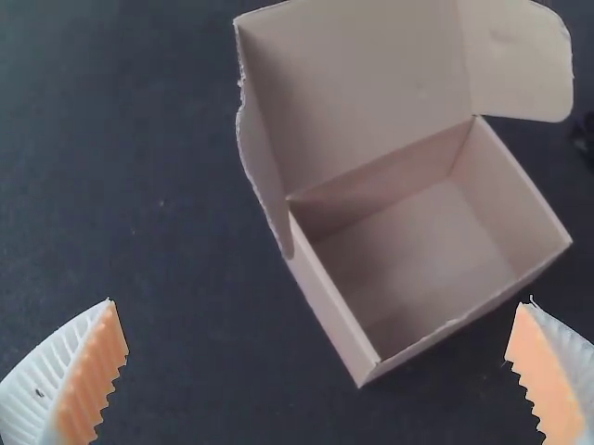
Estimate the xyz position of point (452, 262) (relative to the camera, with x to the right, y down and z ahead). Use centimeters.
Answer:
(11.1, 2.6, 41.8)

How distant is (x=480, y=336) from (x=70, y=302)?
348 mm

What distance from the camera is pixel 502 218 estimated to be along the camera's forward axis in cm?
40.1

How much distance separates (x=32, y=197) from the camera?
435mm

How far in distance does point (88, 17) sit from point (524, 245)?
0.58 metres

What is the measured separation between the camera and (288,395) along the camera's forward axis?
36.9 cm

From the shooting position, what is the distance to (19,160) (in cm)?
45.3

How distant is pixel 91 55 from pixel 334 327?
0.43 metres

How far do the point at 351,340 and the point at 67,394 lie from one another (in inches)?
9.40

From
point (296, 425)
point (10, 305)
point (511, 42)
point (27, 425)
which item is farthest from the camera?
point (10, 305)

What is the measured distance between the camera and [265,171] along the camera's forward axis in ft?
0.89

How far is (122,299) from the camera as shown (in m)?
0.40

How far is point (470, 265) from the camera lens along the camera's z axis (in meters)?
0.42

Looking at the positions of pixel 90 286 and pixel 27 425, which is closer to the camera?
pixel 27 425

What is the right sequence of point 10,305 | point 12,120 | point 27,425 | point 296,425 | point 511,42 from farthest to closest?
point 12,120
point 10,305
point 296,425
point 511,42
point 27,425

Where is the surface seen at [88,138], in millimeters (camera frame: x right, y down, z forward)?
(-236, -95, 466)

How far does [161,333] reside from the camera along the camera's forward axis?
38.5 cm

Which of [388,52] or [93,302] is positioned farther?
[93,302]

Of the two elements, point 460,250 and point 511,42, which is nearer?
point 511,42

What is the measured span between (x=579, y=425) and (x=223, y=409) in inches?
12.54

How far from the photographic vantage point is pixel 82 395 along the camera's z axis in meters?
0.10

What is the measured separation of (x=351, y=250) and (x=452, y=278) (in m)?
0.09

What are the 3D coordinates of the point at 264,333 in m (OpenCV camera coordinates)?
(-0.043, 0.079, 0.389)
